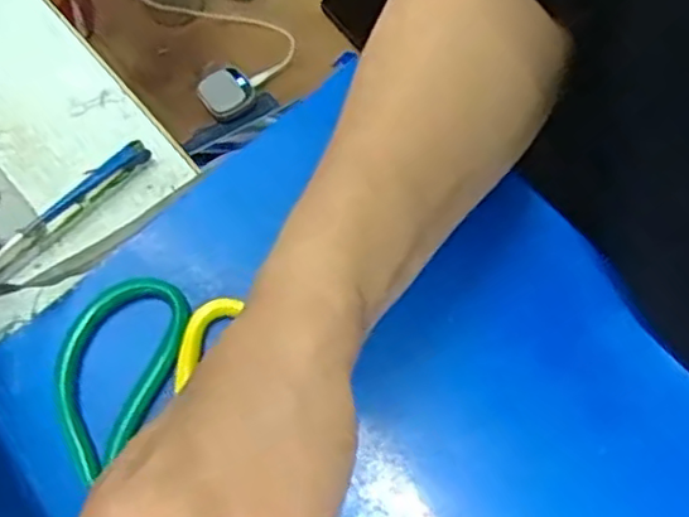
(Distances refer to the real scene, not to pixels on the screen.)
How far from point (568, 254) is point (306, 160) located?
15.0 cm

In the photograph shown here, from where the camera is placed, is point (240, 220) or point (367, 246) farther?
point (240, 220)

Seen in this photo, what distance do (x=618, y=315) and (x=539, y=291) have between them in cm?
4.8

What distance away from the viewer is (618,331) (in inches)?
16.30

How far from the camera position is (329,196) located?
0.274m

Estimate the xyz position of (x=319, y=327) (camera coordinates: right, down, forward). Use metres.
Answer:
(-0.008, 0.022, 0.245)

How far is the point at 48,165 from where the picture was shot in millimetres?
447

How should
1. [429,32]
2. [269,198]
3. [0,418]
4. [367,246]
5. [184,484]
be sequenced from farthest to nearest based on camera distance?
[269,198] > [0,418] > [429,32] > [367,246] > [184,484]

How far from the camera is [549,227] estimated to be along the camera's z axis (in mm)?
401

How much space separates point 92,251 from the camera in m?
0.402

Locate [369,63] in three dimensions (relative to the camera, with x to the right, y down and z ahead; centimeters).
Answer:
(1.1, -8.3, 32.4)

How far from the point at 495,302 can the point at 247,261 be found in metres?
0.132

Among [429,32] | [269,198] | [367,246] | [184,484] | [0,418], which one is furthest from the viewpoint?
[269,198]

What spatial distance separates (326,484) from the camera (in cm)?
23.0

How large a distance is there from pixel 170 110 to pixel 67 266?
1.857ft

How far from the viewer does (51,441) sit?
14.97 inches

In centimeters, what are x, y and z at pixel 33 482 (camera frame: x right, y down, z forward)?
(-14.5, 10.4, 37.0)

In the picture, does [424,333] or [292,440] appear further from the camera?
[424,333]

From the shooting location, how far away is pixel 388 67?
1.016ft

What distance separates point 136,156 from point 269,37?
571 millimetres

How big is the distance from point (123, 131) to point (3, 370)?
0.149 metres

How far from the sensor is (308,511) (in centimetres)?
22.5

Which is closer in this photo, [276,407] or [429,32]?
[276,407]
